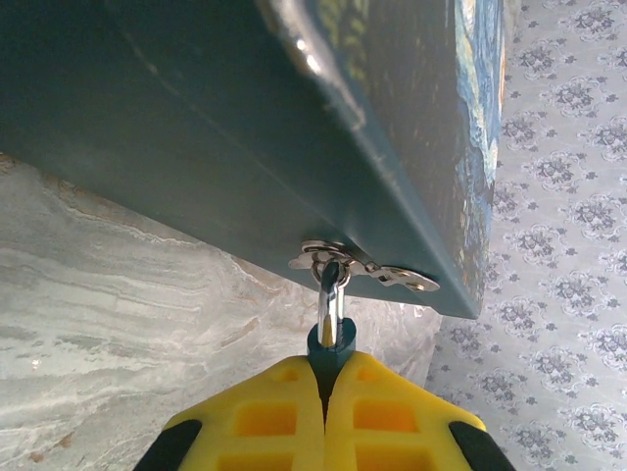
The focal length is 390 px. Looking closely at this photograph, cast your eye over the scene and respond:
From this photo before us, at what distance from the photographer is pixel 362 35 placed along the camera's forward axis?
1.69 inches

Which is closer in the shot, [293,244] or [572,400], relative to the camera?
[293,244]

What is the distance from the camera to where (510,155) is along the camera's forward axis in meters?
0.62

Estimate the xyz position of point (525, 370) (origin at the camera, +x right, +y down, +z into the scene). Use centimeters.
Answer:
(31.8, 20.6, 58.4)

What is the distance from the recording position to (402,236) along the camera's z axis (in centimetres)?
7.1

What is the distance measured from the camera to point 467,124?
97mm

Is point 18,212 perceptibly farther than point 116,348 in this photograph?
No

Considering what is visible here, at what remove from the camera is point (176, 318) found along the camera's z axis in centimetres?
14.6

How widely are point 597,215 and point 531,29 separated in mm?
319

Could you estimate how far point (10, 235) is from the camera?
0.311 ft

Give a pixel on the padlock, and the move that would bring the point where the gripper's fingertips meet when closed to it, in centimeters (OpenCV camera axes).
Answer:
[332, 343], offset (0.2, -1.1, -0.6)

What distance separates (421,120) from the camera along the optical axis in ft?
0.21

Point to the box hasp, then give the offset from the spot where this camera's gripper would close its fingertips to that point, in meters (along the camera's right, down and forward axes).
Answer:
[367, 270], offset (0.011, -0.026, 0.004)

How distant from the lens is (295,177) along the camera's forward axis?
57 millimetres

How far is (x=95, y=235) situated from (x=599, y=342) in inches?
25.69

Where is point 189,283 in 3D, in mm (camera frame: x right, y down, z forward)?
(-49, 18, 148)

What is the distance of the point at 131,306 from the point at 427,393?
101 mm

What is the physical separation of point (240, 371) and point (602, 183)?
1.975 feet
